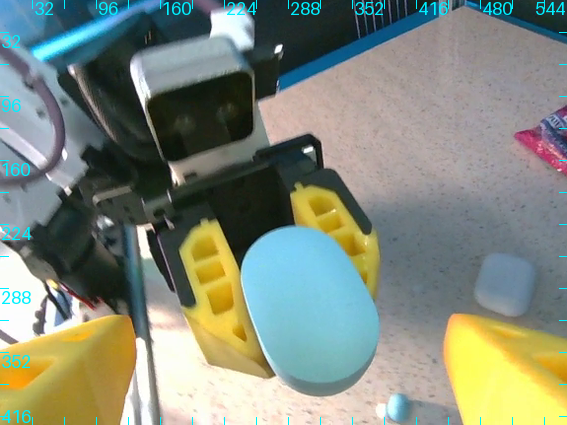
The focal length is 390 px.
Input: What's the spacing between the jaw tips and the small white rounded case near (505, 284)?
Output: Around 32.8 centimetres
